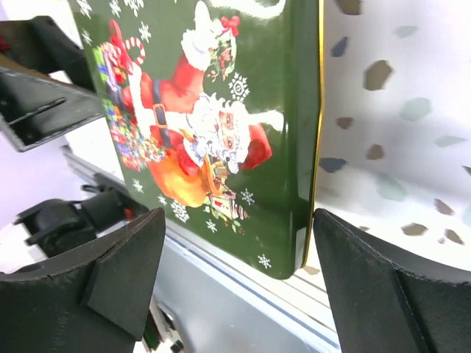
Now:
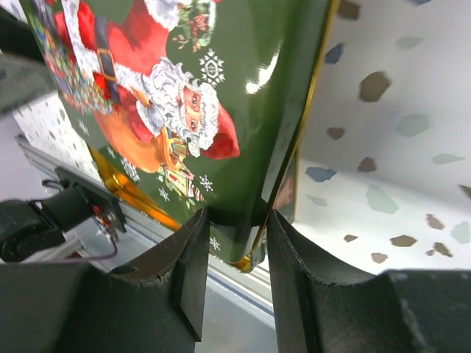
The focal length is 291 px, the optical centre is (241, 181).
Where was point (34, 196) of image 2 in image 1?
[73, 199]
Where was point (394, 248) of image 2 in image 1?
[406, 238]
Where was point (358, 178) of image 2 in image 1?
[367, 166]
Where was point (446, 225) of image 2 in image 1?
[455, 210]
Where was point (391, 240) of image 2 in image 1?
[403, 229]
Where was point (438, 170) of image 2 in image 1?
[442, 153]
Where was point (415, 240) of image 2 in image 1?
[425, 228]
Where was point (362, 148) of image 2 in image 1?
[369, 135]
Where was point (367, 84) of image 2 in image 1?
[370, 74]
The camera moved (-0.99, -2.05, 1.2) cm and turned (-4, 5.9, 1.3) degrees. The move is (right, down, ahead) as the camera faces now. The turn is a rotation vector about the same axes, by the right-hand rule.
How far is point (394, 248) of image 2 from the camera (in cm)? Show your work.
Match in image 1: (406, 238)
Lens distortion: small
With the camera's turn undone = (406, 238) rotated by (4, -5.9, -1.3) degrees = (368, 212)
Disparity in y = 212 - 248 = -36 px
Pixels from centre = 212 - 181 = 31 px
Depth = (focal length * move down - pixels from centre * move ahead) / disparity = (291 * (-2.05) - 31 * 1.2) / (-36) = (-596.55 - 37.2) / (-36) = -633.75 / (-36) = 17.6 cm
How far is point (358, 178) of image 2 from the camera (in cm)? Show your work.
Match in image 1: (367, 166)
Lens distortion: small
With the camera's turn undone = (367, 166) rotated by (4, -5.9, -1.3) degrees = (333, 144)
Disparity in y = 144 - 178 = -34 px
Pixels from centre = 144 - 181 = -37 px
Depth = (focal length * move down - pixels from centre * move ahead) / disparity = (291 * (-2.05) - (-37) * 1.2) / (-34) = (-596.55 - (-44.4)) / (-34) = -552.15 / (-34) = 16.2 cm
